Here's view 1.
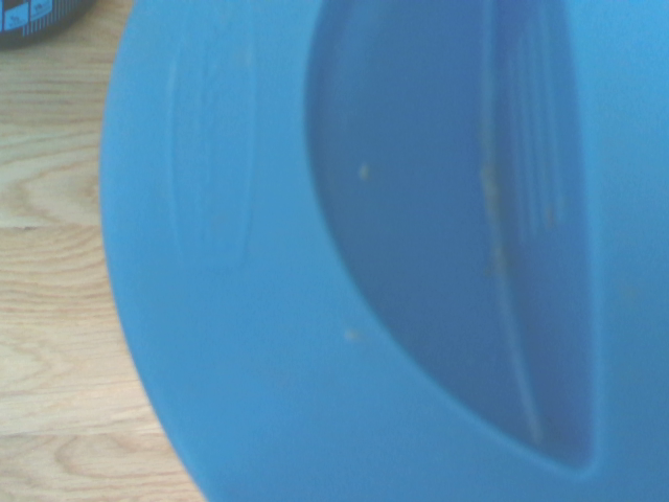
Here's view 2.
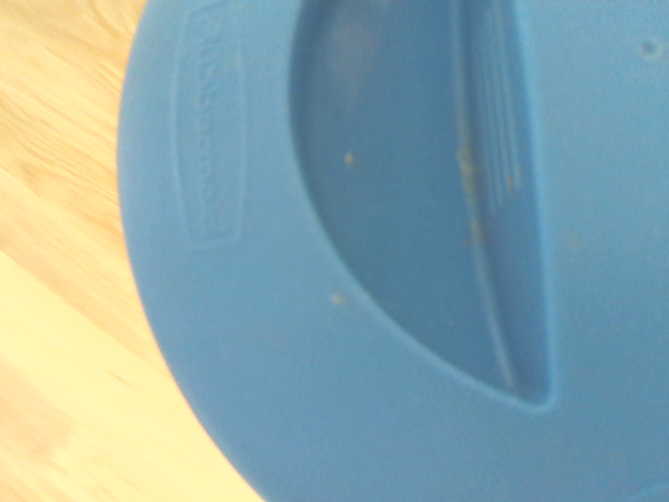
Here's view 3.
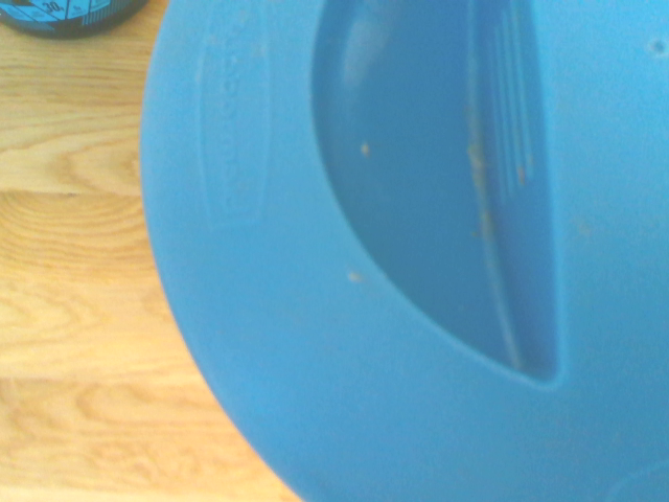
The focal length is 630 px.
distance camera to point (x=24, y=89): 36cm
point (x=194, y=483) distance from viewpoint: 30cm
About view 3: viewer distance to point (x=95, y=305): 32cm
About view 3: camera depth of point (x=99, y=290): 32cm
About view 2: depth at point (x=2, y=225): 49cm
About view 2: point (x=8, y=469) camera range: 46cm
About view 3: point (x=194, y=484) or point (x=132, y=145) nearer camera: point (x=194, y=484)
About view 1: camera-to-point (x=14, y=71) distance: 32cm
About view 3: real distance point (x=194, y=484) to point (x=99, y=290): 11cm
